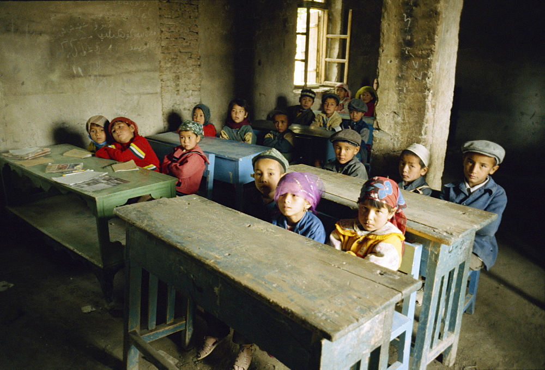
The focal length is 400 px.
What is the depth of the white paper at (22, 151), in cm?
410.2
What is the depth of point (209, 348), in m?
2.609
